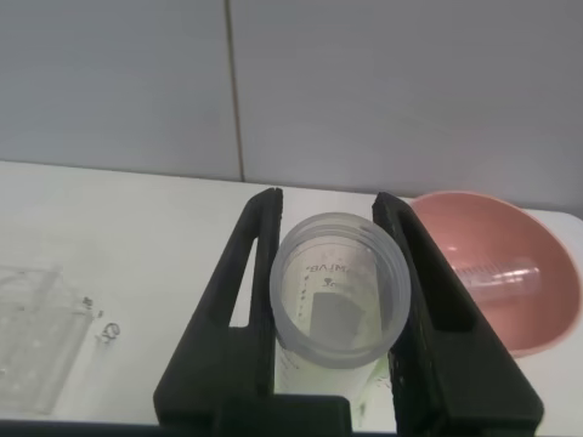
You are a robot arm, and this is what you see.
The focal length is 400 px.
i need the depth for the spot at pixel (x=112, y=416)
In centimeters, please. Round it.
Answer: Close to 29 centimeters.
checking depth order, the spot at pixel (x=7, y=216) or the spot at pixel (x=501, y=103) nearer the camera?
Answer: the spot at pixel (x=501, y=103)
i need the depth for the spot at pixel (x=451, y=255)
In centimeters, please. Round it.
Answer: The camera is 36 centimeters from the spot at pixel (x=451, y=255).
Which of the two, the spot at pixel (x=262, y=166) or the spot at pixel (x=446, y=318), is further from the camera?
Answer: Looks like the spot at pixel (x=262, y=166).
What's the straight distance from the spot at pixel (x=501, y=103) over to the spot at pixel (x=451, y=255)? In centimeters, please. Round it.
Answer: About 14 centimeters, straight-line.
